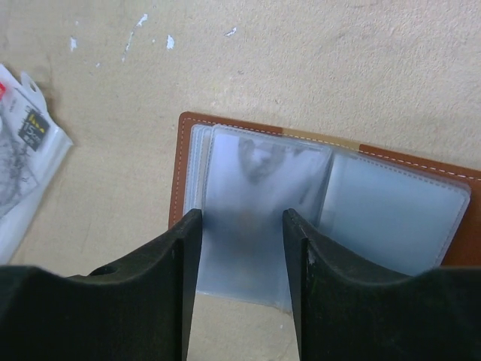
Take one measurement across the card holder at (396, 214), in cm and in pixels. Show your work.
Real size ≈ 13.7 cm
Edges: (184, 204), (445, 252)
Size in pixels = √((445 − 184)² + (252 − 204)²) = 265 px
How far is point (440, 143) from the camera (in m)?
0.131
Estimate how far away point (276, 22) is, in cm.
14.3
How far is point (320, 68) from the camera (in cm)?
14.1
